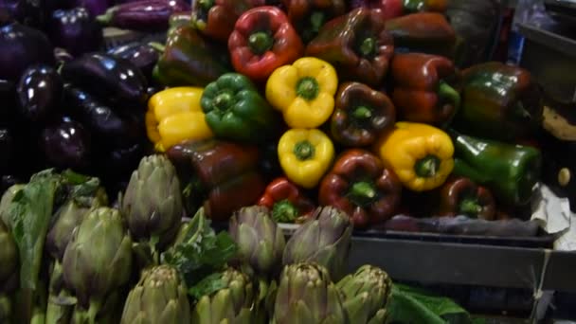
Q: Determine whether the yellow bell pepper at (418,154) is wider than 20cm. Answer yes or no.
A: No.
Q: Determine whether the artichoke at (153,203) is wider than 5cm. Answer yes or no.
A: Yes.
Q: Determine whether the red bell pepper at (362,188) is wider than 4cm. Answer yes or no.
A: Yes.
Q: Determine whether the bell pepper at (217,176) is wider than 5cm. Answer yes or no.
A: Yes.
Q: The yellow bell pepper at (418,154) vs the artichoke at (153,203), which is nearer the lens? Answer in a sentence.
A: Of the artichoke at (153,203) and the yellow bell pepper at (418,154), the one nearer the lens is the artichoke.
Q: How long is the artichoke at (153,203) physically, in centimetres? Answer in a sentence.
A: The longest visible dimension of the artichoke at (153,203) is 10.7cm.
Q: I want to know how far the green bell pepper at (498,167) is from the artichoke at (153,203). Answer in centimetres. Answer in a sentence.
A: Measured in 3D, the distance from the green bell pepper at (498,167) to the artichoke at (153,203) is 49.3cm.
